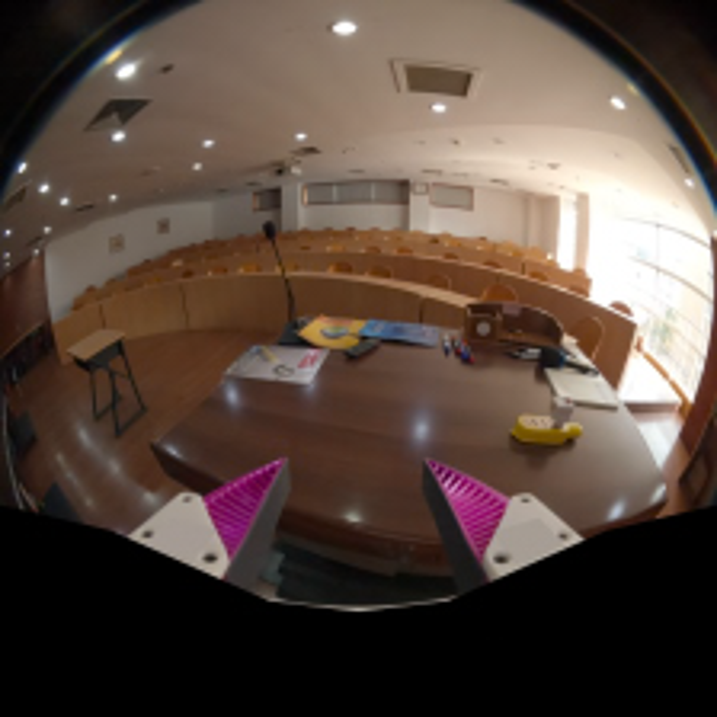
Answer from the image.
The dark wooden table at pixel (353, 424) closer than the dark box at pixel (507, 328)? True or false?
True
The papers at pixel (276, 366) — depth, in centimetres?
80.6 centimetres from the camera.
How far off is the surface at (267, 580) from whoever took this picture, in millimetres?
It's about 827 millimetres away.
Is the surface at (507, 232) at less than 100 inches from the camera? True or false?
False
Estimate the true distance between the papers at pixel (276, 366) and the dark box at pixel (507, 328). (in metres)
It comes to 0.868 metres.
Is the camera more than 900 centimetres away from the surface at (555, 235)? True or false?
False
